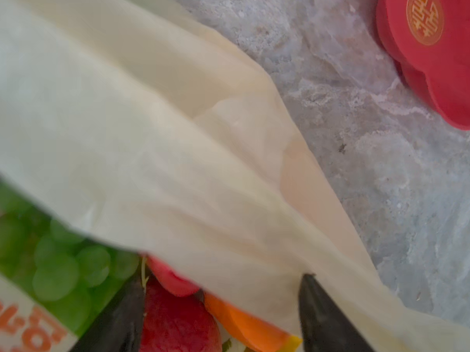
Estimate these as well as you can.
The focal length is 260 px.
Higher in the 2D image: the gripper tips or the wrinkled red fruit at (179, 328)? In the 2D image, the gripper tips appear higher than the wrinkled red fruit at (179, 328).
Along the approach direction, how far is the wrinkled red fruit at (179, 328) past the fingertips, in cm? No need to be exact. Close to 3 centimeters.
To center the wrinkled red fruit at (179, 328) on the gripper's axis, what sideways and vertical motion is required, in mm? Aligning the claw with the wrinkled red fruit at (179, 328) in the gripper's frame takes 24 millimeters left and 77 millimeters down.
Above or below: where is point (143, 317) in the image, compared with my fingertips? In the image, point (143, 317) is below the fingertips.
